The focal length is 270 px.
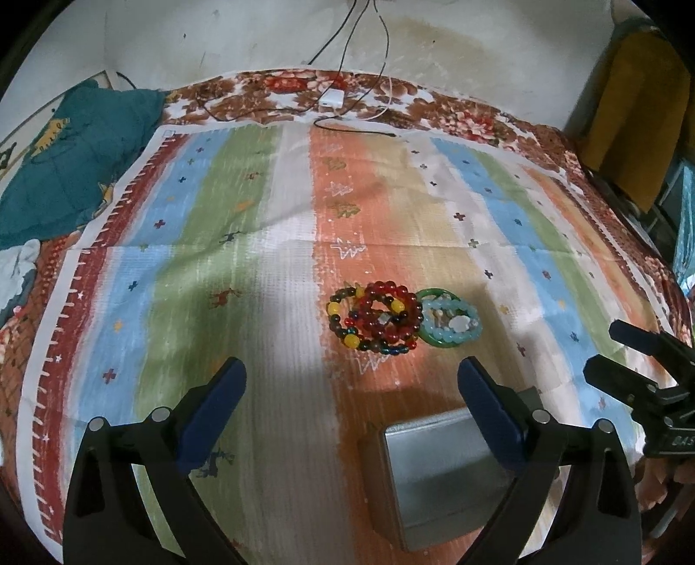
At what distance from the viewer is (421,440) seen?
195mm

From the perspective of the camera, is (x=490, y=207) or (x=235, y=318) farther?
(x=490, y=207)

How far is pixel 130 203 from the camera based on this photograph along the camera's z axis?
1.043 ft

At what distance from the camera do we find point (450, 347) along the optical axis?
0.858 ft

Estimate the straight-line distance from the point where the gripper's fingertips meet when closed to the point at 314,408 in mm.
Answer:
103

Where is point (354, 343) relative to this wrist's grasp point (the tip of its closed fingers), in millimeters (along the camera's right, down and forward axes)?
(2, 17, 108)

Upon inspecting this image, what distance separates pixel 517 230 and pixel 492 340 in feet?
0.826

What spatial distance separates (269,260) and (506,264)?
32.6 cm

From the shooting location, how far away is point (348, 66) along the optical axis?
68.9 centimetres

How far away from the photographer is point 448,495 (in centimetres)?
16.7

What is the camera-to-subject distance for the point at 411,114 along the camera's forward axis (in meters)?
0.667

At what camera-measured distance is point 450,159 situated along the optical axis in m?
0.540

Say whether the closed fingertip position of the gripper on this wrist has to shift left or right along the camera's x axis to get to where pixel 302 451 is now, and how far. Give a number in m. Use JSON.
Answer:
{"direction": "left", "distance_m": 0.039}

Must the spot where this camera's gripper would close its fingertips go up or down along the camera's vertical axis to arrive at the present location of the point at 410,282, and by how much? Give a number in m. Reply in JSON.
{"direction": "up", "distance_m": 0.040}

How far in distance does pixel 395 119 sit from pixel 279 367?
69.8 centimetres

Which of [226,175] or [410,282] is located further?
[226,175]

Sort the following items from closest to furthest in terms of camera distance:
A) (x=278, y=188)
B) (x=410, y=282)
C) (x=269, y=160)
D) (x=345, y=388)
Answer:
(x=345, y=388), (x=410, y=282), (x=278, y=188), (x=269, y=160)

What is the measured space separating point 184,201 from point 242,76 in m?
0.650

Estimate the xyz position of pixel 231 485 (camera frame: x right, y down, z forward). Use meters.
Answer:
(-0.091, 0.150, 0.145)

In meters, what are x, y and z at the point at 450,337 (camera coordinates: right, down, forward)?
(0.100, 0.051, 0.256)

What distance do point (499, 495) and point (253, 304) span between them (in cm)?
30.9

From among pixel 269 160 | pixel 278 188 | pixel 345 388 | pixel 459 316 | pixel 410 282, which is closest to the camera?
pixel 345 388

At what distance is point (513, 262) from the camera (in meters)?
0.353

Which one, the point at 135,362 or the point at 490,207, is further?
the point at 490,207

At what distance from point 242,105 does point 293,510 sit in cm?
82.7

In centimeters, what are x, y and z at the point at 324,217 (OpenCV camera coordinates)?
(-3.5, -8.9, 33.5)

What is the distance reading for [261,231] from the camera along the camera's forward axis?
29.9cm
